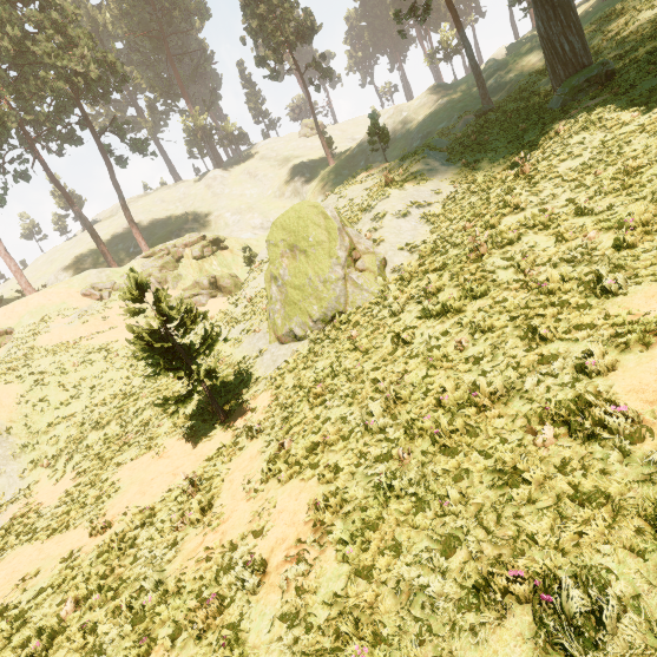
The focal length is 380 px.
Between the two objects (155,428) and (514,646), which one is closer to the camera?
(514,646)

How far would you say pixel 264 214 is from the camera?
50.5 metres

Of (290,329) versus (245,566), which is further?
(290,329)

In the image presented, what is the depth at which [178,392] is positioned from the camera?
17.9 m

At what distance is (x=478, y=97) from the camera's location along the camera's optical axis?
3426 centimetres

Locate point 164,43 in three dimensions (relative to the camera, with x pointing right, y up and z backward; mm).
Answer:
(-29179, 50668, -68500)

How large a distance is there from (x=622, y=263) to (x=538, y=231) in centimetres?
368

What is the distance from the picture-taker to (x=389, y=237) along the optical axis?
15920 millimetres

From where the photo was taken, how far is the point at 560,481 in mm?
4673

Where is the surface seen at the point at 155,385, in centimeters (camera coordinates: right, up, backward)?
(-893, -293, -1933)

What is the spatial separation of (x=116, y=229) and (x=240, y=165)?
77.2 ft

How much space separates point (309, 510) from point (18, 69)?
58.8 meters

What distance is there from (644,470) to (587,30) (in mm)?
35518

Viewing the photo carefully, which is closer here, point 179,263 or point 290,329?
point 290,329

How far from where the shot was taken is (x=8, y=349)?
28592 millimetres

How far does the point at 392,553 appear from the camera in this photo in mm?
5178

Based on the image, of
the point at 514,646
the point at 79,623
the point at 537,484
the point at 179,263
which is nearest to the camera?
the point at 514,646

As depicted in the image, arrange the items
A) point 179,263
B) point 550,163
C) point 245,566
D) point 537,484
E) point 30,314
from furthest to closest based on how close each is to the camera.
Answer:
point 179,263 → point 30,314 → point 550,163 → point 245,566 → point 537,484

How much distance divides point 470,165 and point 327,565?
2013 centimetres

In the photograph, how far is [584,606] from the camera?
11.2 ft

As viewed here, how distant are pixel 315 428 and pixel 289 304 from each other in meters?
6.69

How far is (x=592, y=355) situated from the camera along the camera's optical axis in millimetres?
6111

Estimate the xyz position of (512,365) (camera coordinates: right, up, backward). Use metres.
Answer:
(3.53, -0.71, -7.24)
